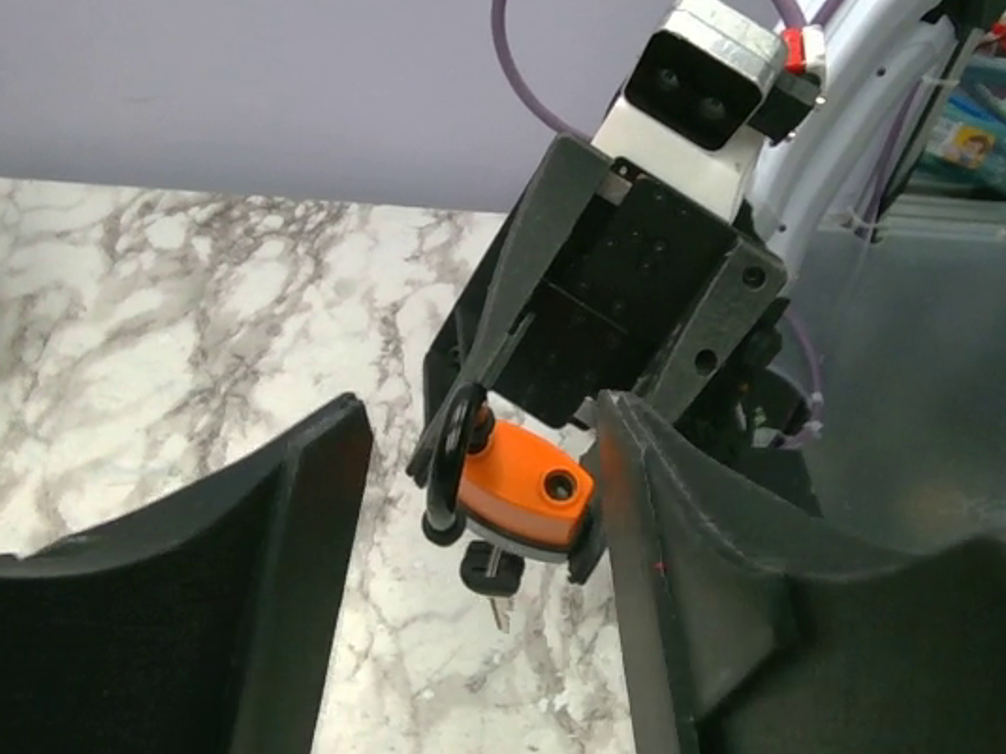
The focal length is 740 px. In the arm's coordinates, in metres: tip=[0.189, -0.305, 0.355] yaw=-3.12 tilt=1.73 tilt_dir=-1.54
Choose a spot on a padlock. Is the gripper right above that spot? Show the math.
Padlock: pixel (525, 495)
Spot straight below the gripper: (474, 478)
Offset right in the image ≈ 0.014 m
Offset up in the image ≈ 0.014 m, ignoring height (the point only appears below the landing spot because of the viewpoint)
Image right, in the arm's axes = (cos(yaw), sin(yaw)) = (cos(-3.12), sin(-3.12)) = (-1.000, -0.022)
Image up, in the arm's axes = (-sin(yaw), cos(yaw)) = (0.022, -1.000)
Move = offset right * image right + offset up * image up = 0.014 * (-1.000, -0.022) + 0.014 * (0.022, -1.000) = (-0.014, -0.014) m
Target = tip + move = (0.189, -0.305) + (-0.014, -0.014) = (0.175, -0.319) m
Distance to move = sqrt((-0.014)^2 + (-0.014)^2) = 0.01980 m
Lined up (within 0.02 m)? 0.01980 < 0.02, so yes
